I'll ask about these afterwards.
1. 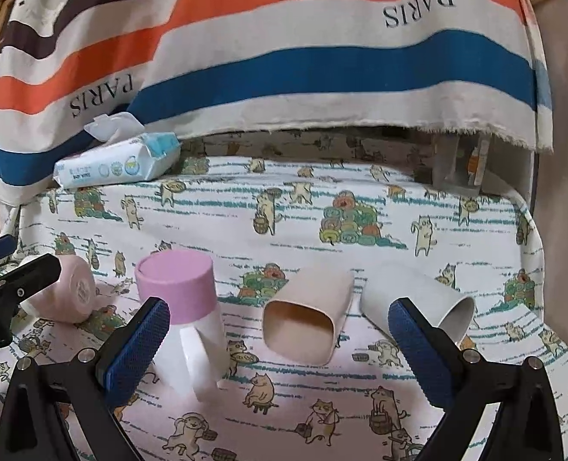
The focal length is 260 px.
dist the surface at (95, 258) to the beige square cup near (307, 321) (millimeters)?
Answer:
The distance is about 357 millimetres.
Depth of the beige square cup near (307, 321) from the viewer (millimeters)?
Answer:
Depth: 278 millimetres.
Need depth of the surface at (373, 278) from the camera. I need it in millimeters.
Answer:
About 275 millimetres.
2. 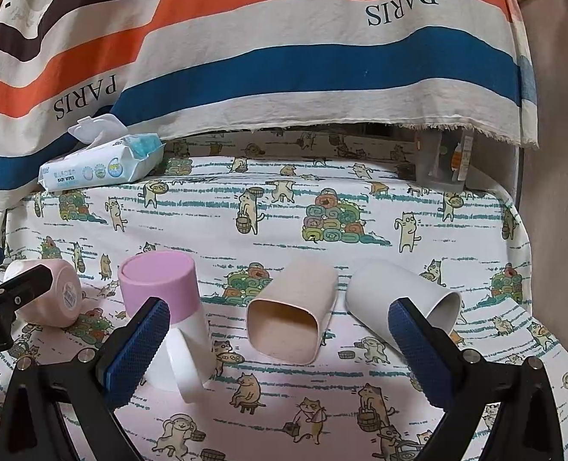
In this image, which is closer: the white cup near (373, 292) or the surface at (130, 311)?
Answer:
The surface at (130, 311) is nearer the lens.
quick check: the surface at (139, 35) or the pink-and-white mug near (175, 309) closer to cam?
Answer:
The pink-and-white mug near (175, 309) is the nearer one.
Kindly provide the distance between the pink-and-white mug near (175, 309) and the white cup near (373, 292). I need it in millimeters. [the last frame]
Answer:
It's about 188 millimetres.
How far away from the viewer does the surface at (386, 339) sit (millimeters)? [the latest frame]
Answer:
Its depth is about 236 millimetres.
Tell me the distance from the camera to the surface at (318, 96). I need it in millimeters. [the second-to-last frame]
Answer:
It's 303 millimetres away.
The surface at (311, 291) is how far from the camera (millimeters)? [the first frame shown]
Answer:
Roughly 236 millimetres from the viewpoint.
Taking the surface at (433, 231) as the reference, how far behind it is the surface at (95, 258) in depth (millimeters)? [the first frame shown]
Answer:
The surface at (95, 258) sits 64 millimetres further back.
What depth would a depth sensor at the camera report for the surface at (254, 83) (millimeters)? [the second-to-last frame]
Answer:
About 316 millimetres from the camera.
